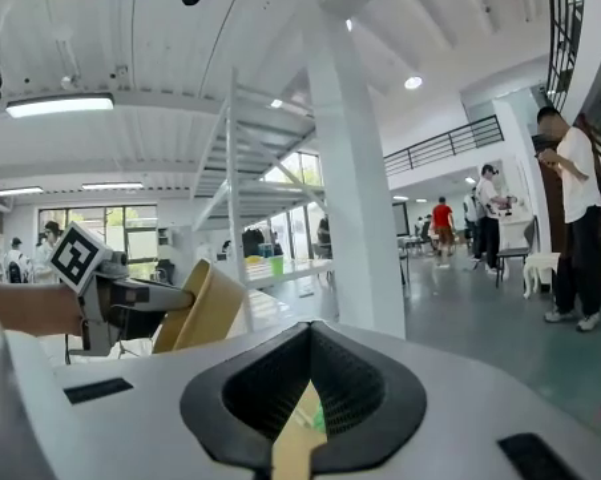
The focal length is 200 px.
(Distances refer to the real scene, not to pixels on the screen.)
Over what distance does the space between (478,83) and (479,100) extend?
58.9cm

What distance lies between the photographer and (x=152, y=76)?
54.61 inches

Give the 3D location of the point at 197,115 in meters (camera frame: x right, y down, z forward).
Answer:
(-1.216, -1.409, 1.949)

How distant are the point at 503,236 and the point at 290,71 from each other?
10.612 ft

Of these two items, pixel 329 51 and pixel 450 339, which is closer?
pixel 329 51

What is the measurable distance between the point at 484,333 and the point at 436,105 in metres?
6.645

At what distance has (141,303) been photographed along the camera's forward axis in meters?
0.225

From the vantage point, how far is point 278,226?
659.8 centimetres

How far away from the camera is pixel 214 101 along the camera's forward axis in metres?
1.973

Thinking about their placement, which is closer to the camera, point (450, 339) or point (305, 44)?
point (305, 44)

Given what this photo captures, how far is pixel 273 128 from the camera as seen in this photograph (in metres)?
1.128

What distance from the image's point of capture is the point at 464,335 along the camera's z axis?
1226mm

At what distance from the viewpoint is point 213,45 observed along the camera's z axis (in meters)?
1.234

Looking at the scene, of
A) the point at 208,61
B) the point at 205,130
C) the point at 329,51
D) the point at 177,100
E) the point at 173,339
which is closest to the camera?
the point at 173,339

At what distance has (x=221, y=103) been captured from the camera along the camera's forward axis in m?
2.019

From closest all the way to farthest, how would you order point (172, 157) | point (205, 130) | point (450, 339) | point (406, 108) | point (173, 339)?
point (173, 339), point (450, 339), point (205, 130), point (172, 157), point (406, 108)

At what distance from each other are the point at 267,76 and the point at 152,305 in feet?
6.741

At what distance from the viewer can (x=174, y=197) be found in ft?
15.170

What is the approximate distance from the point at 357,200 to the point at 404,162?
21.238 feet

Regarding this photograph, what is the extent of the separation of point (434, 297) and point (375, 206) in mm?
2041

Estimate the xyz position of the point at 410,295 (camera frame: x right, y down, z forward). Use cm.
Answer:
(142.7, 76.0, 240.3)

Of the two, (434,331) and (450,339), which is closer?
(450,339)

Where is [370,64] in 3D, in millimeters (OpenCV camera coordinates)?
(1808, -4684, 4044)
